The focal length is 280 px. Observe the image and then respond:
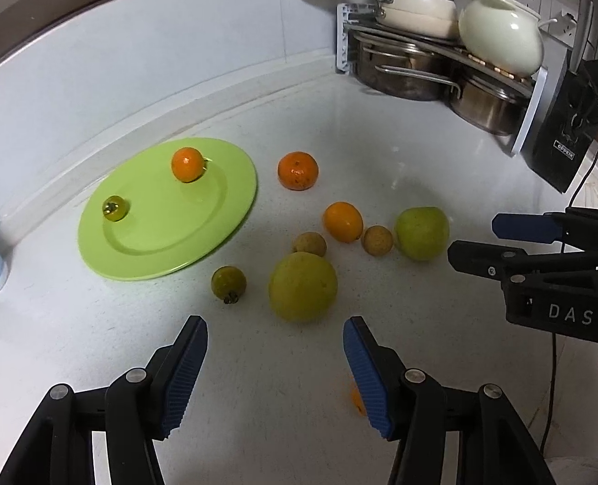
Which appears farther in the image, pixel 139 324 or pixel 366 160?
pixel 366 160

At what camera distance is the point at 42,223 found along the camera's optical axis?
0.29m

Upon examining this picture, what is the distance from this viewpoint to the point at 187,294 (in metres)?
0.23

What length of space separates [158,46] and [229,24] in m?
0.12

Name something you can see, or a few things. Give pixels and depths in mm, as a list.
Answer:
- large yellow-green fruit [302,286]: 185 mm
- small green fruit [228,284]: 211 mm
- desk [393,159]: 340 mm

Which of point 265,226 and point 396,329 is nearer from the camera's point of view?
point 396,329

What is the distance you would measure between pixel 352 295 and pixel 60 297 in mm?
304

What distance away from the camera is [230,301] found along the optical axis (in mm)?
209

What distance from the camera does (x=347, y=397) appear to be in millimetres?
177

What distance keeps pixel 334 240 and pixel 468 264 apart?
0.14m

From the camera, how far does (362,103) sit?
44.3 centimetres

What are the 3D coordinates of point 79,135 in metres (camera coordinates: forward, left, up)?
(0.291, 0.309, 0.159)

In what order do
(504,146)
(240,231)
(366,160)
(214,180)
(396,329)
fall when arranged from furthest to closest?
(504,146) > (366,160) > (214,180) > (240,231) > (396,329)

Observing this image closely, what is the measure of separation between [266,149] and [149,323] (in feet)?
0.84

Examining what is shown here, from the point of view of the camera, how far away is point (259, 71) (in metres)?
0.43

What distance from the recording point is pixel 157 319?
21.3cm

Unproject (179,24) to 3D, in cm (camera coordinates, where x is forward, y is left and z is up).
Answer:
(29.0, 16.3, 32.1)

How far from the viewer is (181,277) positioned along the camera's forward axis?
0.782 feet
